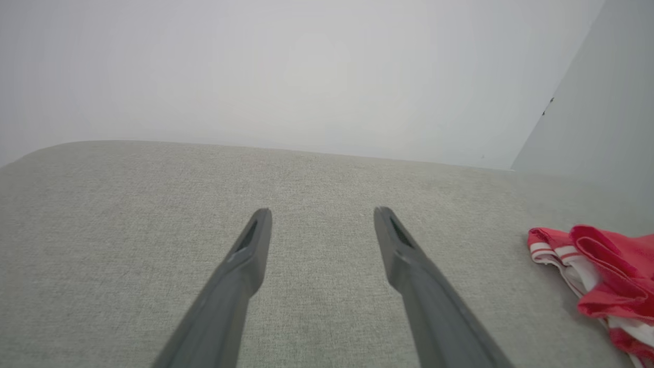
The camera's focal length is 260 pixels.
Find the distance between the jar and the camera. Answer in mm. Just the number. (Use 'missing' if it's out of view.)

missing

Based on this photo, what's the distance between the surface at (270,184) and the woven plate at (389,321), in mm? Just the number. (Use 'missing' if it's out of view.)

missing

